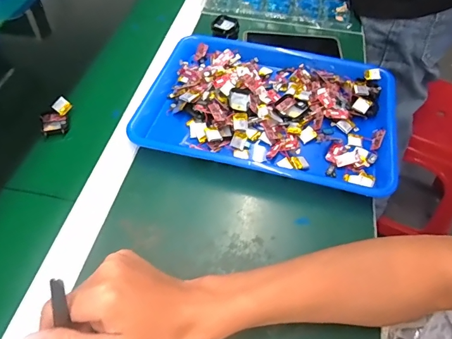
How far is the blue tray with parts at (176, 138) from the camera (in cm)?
52.7
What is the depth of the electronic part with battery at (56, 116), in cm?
51.9
